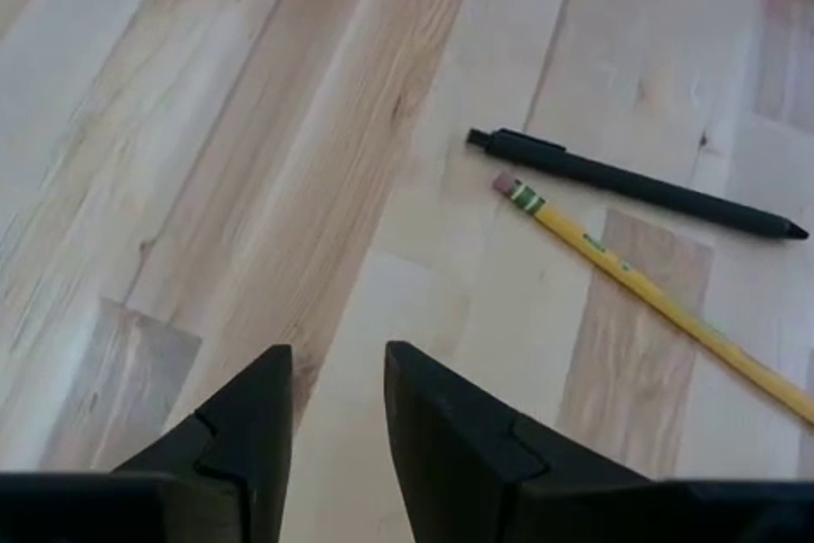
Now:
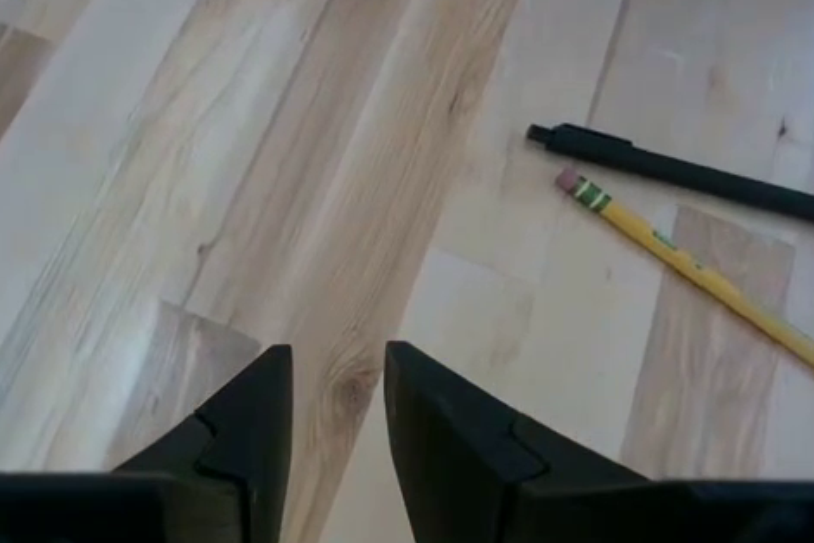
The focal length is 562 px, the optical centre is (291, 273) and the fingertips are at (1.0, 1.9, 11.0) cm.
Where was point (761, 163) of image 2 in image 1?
[683, 171]
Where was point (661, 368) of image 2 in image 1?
[589, 366]
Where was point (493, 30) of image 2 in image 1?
[436, 36]
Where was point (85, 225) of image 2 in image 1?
[25, 220]
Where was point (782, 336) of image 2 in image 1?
[699, 334]
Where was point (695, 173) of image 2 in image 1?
[623, 179]
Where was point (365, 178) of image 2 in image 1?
[309, 178]
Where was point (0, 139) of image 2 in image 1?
out of view
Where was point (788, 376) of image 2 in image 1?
[705, 372]
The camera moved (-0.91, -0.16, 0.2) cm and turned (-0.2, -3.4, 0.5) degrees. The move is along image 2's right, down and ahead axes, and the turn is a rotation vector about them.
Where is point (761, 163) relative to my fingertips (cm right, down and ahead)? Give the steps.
Same point in image 1: (683, 171)
Lens distortion: small
Without the rotation = (683, 171) rotated by (0.2, 3.4, -0.5) degrees = (734, 161)
Disparity in x = 734 − 761 = -27 px
Pixels from centre = 734 − 291 = 443 px
Depth = (focal length × move right − pixels from centre × move ahead) ÷ disparity = (562 × (-0.91) − 443 × 0.2) ÷ (-27) = (-511.42 − 88.6) ÷ (-27) = -600.02 ÷ (-27) = 22.2 cm
Right of the camera ≈ 18.9 cm
Down from the camera ≈ -4.4 cm
From the fingertips = (right, down, depth) − fingertips = (18.9, -4.4, 22.2) − (1.0, 1.9, 11.0) = (17.9, -6.3, 11.2) cm
Between the fingers? no
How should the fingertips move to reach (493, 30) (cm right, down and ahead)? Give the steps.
Same point in image 1: (436, 36)
Lens distortion: small
Without the rotation = (436, 36) rotated by (0.2, 3.4, -0.5) degrees = (470, 28)
Disparity in x = 470 − 493 = -23 px
Pixels from centre = 470 − 291 = 179 px
Depth = (focal length × move right − pixels from centre × move ahead) ÷ disparity = (562 × (-0.91) − 179 × 0.2) ÷ (-23) = (-511.42 − 35.8) ÷ (-23) = -547.22 ÷ (-23) = 23.8 cm
Right of the camera ≈ 8.7 cm
Down from the camera ≈ -10.4 cm
From the fingertips = (right, down, depth) − fingertips = (8.7, -10.4, 23.8) − (1.0, 1.9, 11.0) = (7.7, -12.3, 12.8) cm
Between the fingers? no
